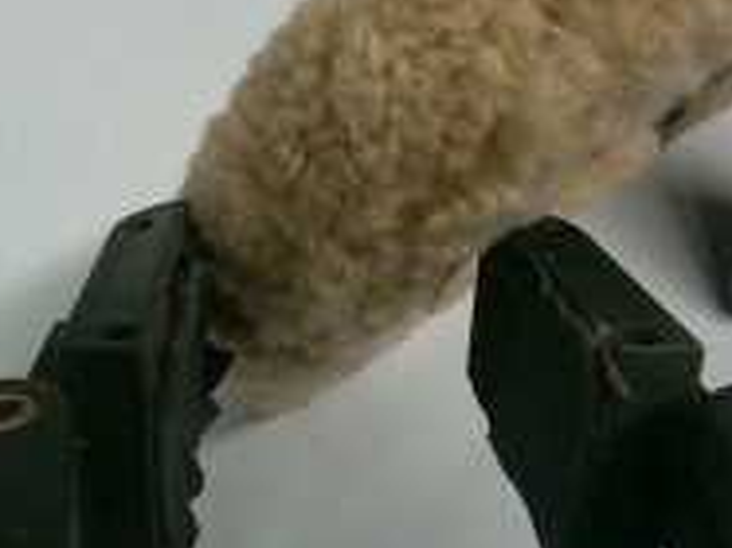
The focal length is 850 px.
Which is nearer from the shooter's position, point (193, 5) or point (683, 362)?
point (683, 362)

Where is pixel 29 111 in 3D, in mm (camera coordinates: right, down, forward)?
(-78, -37, 187)

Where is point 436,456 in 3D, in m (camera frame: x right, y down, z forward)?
(0.013, 0.034, 0.164)

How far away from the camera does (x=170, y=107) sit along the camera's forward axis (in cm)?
19.8

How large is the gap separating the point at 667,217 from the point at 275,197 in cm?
15.3

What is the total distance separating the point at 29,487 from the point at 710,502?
52 millimetres

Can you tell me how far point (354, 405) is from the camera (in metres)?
0.166

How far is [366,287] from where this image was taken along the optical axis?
0.093 metres

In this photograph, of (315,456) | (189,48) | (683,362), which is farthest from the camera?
(189,48)

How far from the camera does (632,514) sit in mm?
80

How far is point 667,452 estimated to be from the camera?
0.256ft

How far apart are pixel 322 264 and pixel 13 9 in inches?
6.05

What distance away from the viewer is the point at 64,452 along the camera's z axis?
0.211 feet

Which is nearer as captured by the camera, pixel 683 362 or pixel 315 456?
pixel 683 362

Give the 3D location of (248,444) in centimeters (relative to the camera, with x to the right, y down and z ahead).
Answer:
(-2.2, 3.1, 15.5)

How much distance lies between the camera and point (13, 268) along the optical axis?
6.42 inches

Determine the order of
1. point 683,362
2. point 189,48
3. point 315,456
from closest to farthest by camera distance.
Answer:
point 683,362
point 315,456
point 189,48

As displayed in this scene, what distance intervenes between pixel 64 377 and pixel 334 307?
0.096 ft

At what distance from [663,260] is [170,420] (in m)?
0.156

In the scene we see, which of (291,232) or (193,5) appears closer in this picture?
(291,232)

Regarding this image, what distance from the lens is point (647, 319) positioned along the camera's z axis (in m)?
0.080

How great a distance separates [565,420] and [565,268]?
0.054ft

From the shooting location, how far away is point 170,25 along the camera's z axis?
21.5cm
